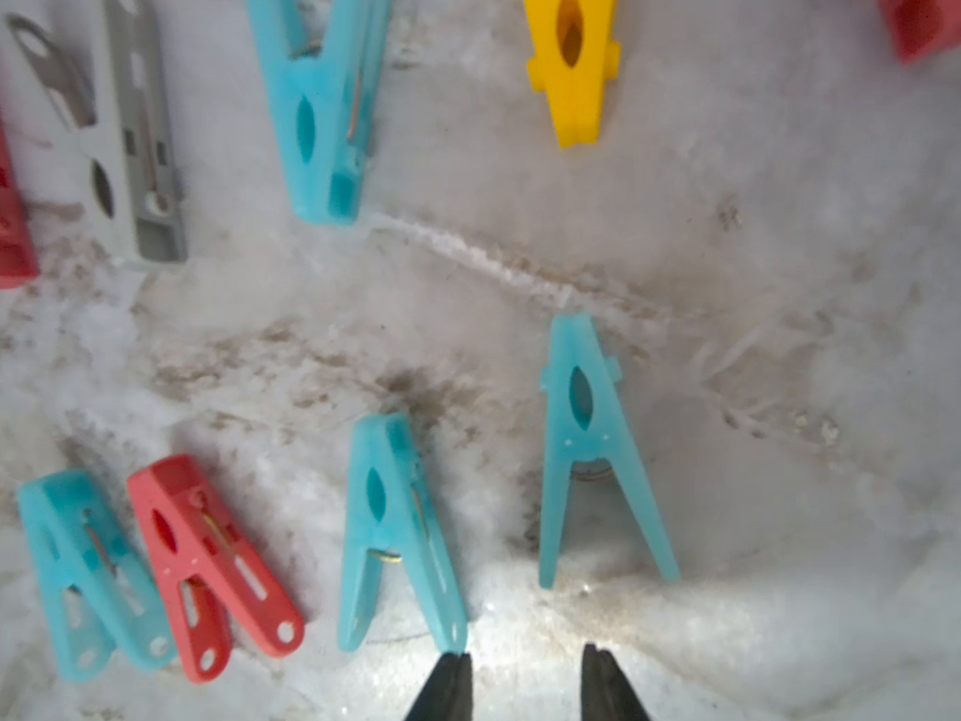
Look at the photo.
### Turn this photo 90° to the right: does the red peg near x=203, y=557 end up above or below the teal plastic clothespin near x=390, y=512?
above

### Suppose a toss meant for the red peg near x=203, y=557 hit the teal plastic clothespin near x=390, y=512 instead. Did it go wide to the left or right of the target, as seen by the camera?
right

